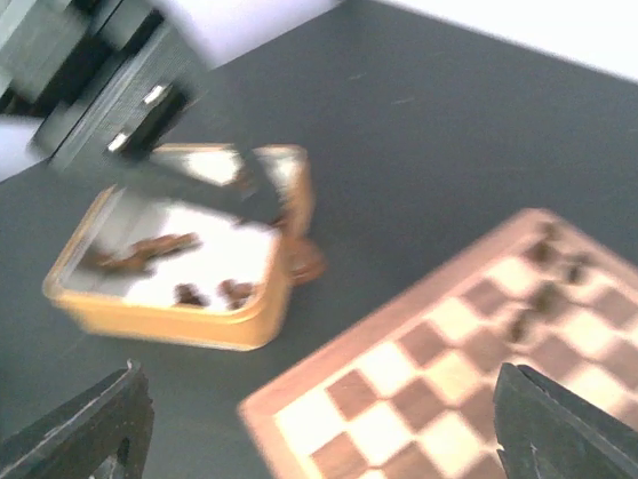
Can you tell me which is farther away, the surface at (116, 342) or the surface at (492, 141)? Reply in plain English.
The farther one is the surface at (492, 141).
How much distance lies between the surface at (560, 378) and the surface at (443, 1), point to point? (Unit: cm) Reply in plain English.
I'd say 61.0 cm.
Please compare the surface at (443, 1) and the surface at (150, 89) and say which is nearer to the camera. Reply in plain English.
Closer: the surface at (150, 89)
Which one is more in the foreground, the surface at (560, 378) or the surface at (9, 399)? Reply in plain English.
The surface at (560, 378) sits closer.
